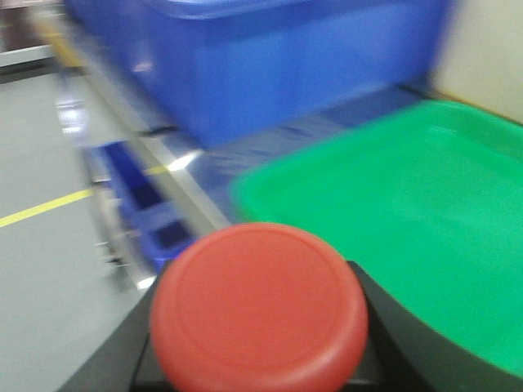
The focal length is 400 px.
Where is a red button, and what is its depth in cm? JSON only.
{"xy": [258, 310], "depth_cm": 7.9}
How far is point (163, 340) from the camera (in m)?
0.07
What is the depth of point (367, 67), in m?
0.56
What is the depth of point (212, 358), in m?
0.07
